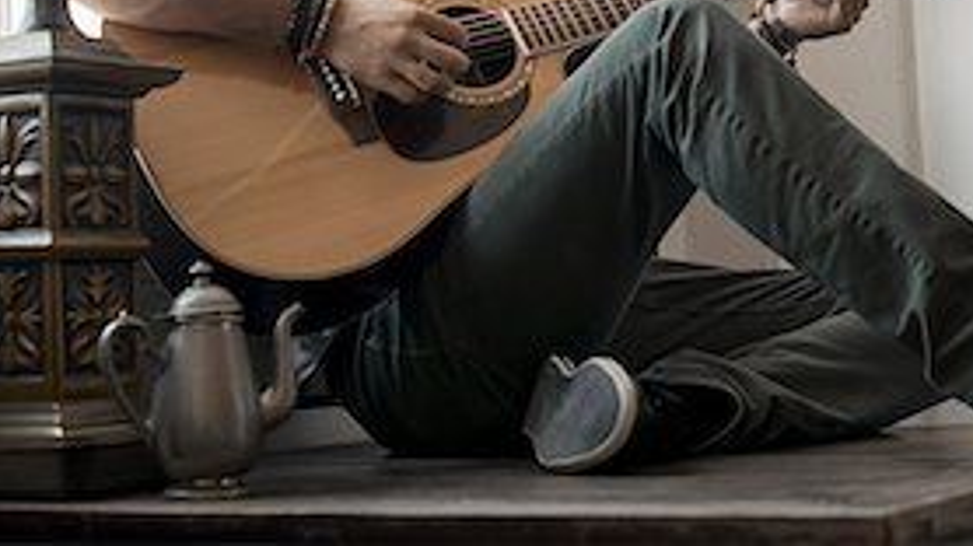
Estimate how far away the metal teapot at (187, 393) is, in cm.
195.5
